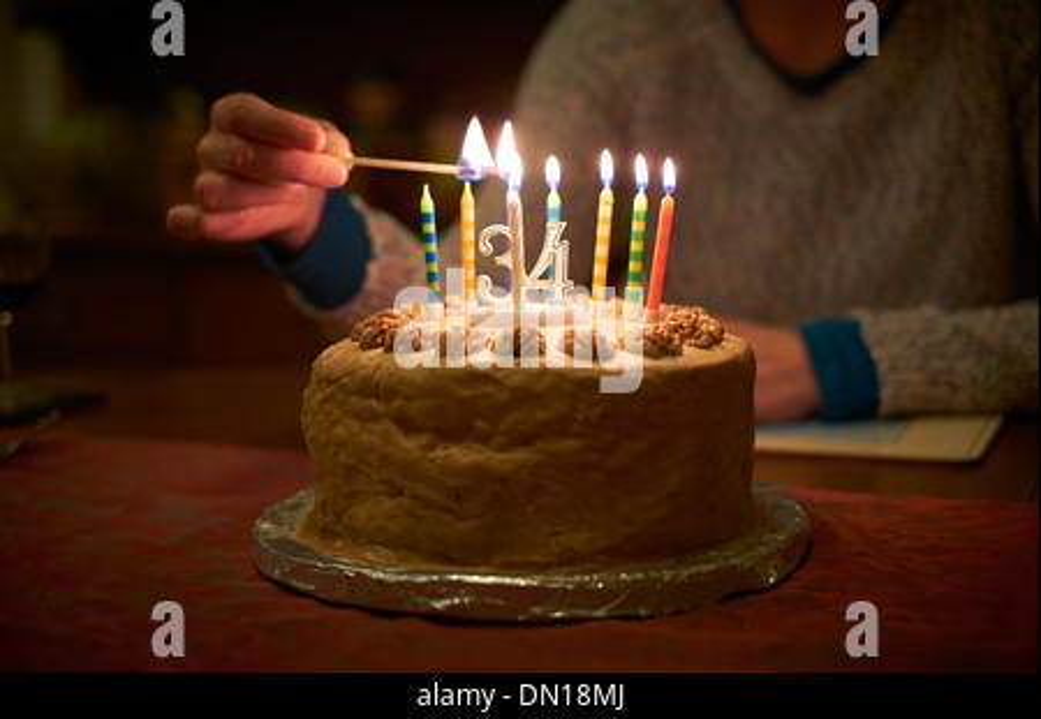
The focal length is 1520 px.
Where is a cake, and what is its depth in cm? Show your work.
Position in the image: (530, 445)
Opposite edges: (308, 449), (752, 435)
Span in pixels = sqrt((752 - 308)**2 + (449 - 435)**2) = 444 px
True span ~ 20.6 cm
Distance from the camera = focal length * true span / span in pixels = 1520 * 20.6 / 444 = 70.5 cm
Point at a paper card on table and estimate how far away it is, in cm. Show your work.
Position in the image: (887, 438)
Opposite edges: (757, 440), (995, 433)
Span in pixels = sqrt((995 - 757)**2 + (440 - 433)**2) = 238 px
True span ~ 14.8 cm
Distance from the camera = focal length * true span / span in pixels = 1520 * 14.8 / 238 = 94.5 cm
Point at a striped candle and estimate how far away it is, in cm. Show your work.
Position in the image: (602, 227)
Opposite edges: (597, 301), (607, 151)
Span in pixels = sqrt((607 - 597)**2 + (301 - 151)**2) = 150 px
True span ~ 7.5 cm
Distance from the camera = focal length * true span / span in pixels = 1520 * 7.5 / 150 = 76.0 cm
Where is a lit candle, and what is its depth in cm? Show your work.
Position in the image: (466, 204)
Opposite edges: (466, 301), (475, 119)
Span in pixels = sqrt((475 - 466)**2 + (301 - 119)**2) = 182 px
True span ~ 9.3 cm
Distance from the camera = focal length * true span / span in pixels = 1520 * 9.3 / 182 = 77.7 cm
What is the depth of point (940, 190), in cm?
120.8
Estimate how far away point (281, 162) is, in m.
0.85
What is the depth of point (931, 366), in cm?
98.5
